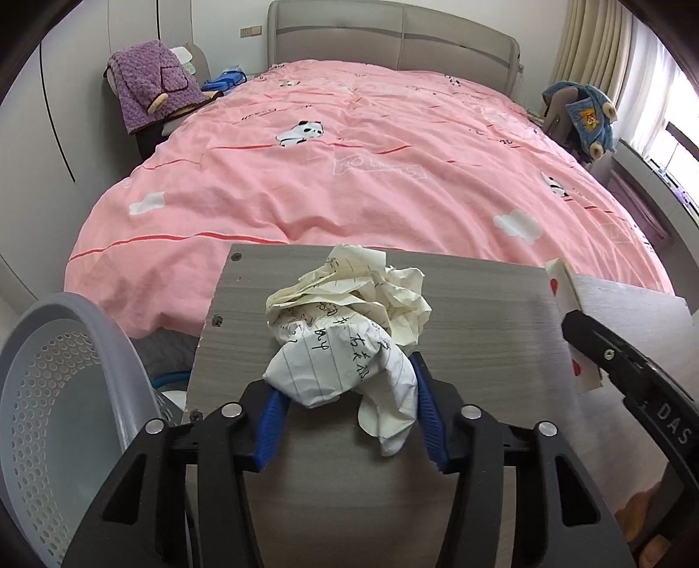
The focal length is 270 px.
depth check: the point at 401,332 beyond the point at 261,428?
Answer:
yep
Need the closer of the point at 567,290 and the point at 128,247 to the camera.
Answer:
the point at 567,290
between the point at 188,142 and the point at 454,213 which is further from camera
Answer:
the point at 188,142
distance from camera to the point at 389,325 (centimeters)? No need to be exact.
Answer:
11 centimeters
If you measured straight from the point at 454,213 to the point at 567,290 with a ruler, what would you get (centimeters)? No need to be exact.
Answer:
23 centimeters
